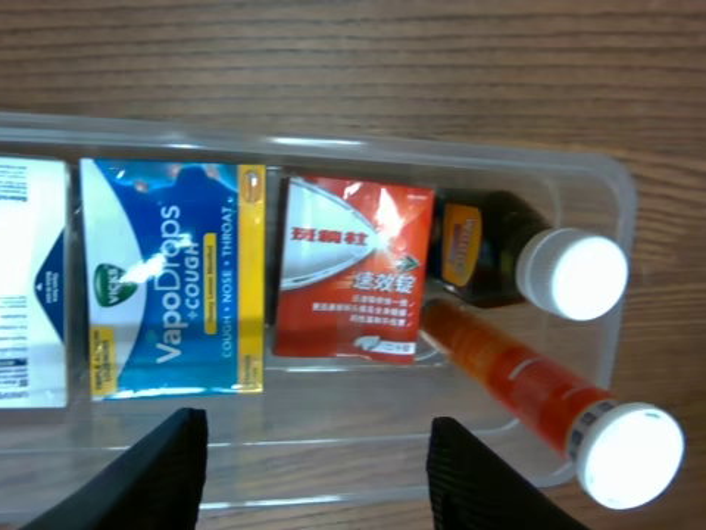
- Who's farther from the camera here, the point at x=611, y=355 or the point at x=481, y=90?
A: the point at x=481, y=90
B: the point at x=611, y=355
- B
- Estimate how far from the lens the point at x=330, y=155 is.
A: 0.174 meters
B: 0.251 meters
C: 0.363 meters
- B
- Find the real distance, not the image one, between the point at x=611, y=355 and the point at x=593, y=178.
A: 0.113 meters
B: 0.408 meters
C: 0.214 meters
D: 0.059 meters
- A
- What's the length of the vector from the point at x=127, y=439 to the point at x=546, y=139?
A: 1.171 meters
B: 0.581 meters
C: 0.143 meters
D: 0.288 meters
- D
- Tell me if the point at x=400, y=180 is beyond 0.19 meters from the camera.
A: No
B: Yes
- B
